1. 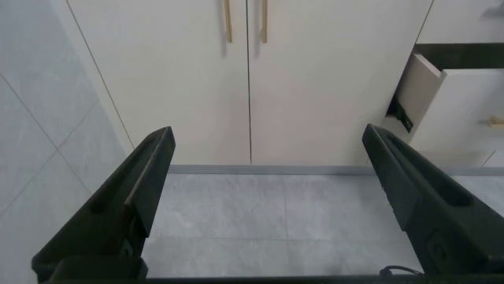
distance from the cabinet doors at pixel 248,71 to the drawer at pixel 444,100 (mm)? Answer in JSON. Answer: {"value_mm": 552}
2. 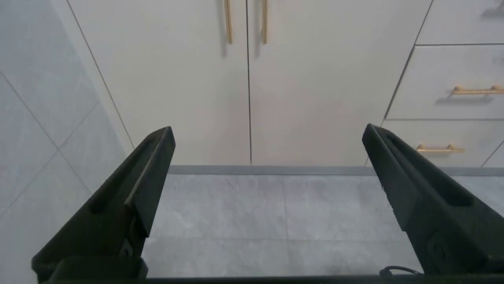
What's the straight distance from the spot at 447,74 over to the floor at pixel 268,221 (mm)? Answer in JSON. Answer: {"value_mm": 661}
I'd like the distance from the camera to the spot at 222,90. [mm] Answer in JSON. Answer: {"value_mm": 686}
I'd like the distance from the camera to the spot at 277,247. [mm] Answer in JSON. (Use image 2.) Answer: {"value_mm": 781}
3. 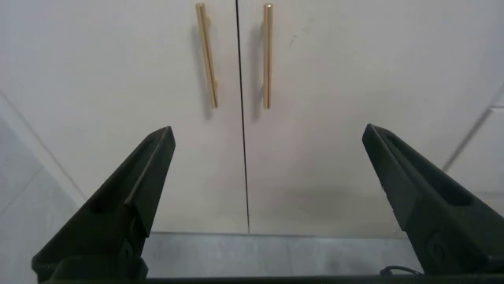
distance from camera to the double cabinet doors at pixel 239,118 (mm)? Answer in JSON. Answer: {"value_mm": 387}
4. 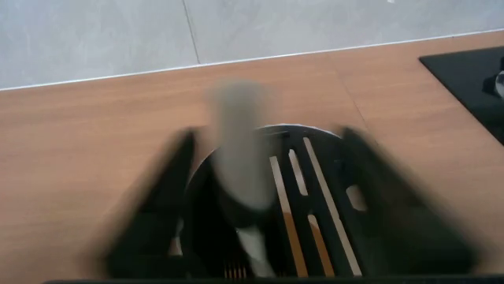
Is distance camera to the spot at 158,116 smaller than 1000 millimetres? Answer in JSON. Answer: {"value": true}
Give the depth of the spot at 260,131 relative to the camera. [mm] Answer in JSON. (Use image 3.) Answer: {"value_mm": 405}
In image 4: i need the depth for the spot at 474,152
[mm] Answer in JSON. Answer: {"value_mm": 410}
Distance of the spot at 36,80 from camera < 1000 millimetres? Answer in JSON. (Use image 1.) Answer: {"value": true}
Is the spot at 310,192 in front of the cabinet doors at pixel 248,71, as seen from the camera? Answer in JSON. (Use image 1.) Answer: {"value": false}
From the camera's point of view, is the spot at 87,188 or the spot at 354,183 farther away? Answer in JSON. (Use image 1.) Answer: {"value": "spot at 354,183"}
